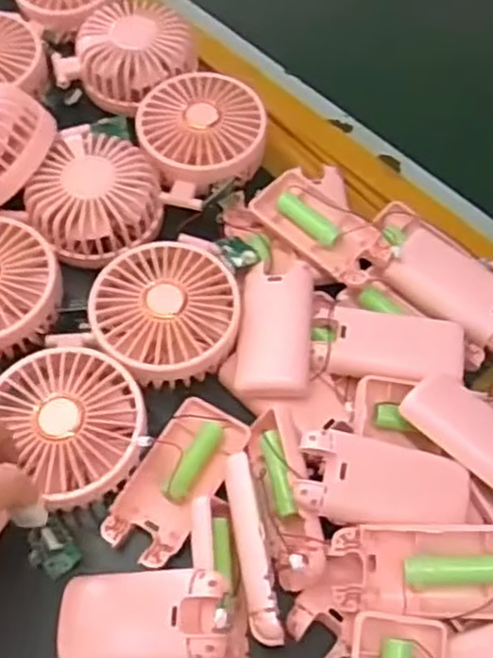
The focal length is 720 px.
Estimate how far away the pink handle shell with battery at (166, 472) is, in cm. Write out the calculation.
Endpoints: (233, 416), (139, 563)
True size ≈ 10.1 cm
Size in the image = √((233 - 139)² + (563 - 416)²) = 174 px
Depth = focal length × true size / size in the image = 720 × 10.1 / 174 = 41.8 cm
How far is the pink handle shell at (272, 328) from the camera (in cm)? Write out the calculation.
Endpoints: (288, 260), (280, 398)
True size ≈ 8.4 cm
Size in the image = √((288 - 280)² + (398 - 260)²) = 138 px
Depth = focal length × true size / size in the image = 720 × 8.4 / 138 = 43.8 cm
